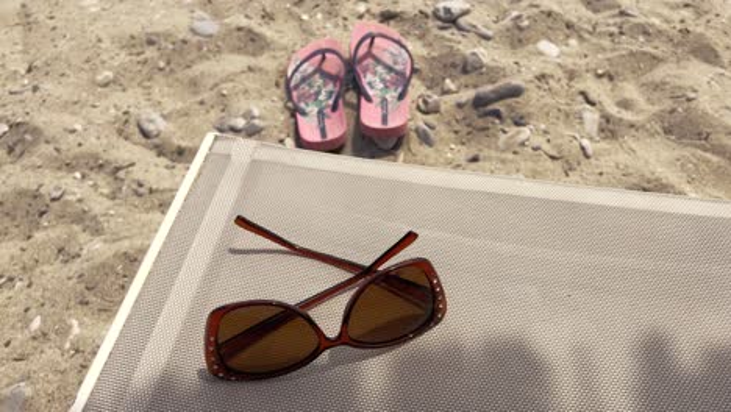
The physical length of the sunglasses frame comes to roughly 0.14 m.
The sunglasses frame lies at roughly 0.51 m from the camera.
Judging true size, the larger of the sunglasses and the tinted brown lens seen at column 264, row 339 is the sunglasses.
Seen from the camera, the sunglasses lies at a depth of 0.48 m.
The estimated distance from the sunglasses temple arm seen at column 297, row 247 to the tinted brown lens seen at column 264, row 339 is 0.07 m.
